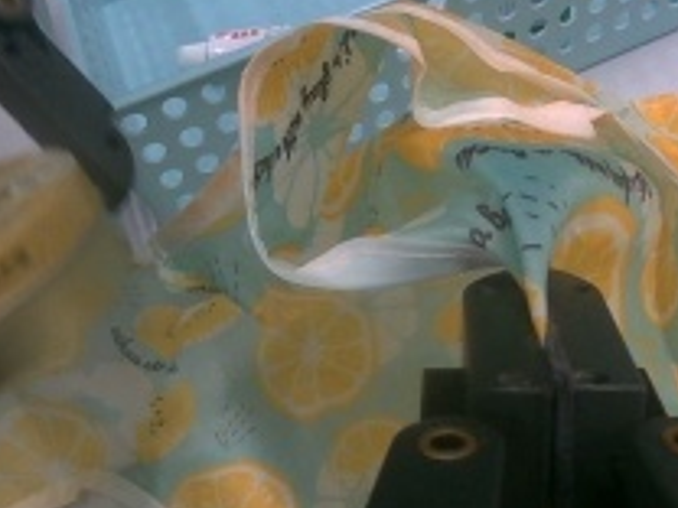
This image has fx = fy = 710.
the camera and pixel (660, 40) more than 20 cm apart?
yes
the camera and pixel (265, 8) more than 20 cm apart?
yes
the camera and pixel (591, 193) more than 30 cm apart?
no
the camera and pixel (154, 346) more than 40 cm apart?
no
